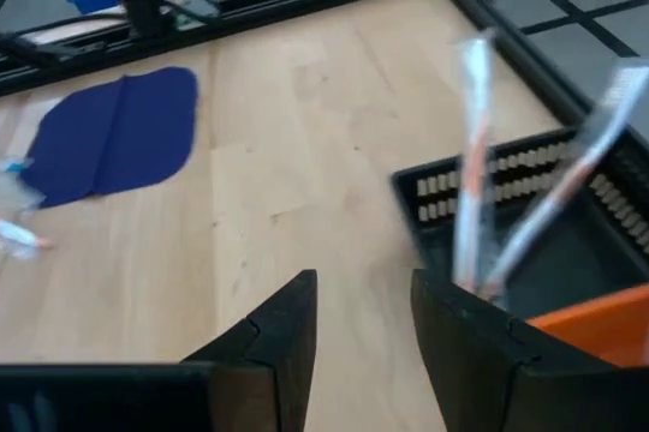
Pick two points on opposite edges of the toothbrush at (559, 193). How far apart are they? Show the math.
True size ≈ 17.3 cm
Edge pixels: (493, 296), (643, 65)
Apparent size = sqrt((643 - 493)^2 + (296 - 65)^2) = 275 px
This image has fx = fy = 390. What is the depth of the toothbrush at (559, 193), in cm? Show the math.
Depth = focal length * true size / apparent size = 390 * 17.3 / 275 = 24.5 cm
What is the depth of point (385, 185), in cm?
31.5
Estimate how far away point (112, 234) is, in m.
0.332
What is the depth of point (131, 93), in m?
0.454
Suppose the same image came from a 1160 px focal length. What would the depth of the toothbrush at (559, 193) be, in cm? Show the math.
Depth = focal length * true size / apparent size = 1160 * 17.3 / 275 = 73.0 cm
